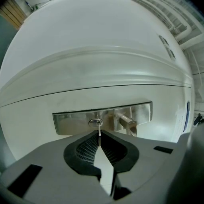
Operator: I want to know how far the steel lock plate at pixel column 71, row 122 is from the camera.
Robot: 145 millimeters.
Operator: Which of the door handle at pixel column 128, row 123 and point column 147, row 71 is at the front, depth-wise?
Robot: The door handle at pixel column 128, row 123.
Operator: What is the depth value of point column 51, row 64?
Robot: 122 millimeters.
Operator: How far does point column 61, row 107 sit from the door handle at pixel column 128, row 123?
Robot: 168 millimeters.
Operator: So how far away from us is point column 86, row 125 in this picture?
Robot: 150 millimeters.
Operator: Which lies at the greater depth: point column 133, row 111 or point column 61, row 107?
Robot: Point column 133, row 111.
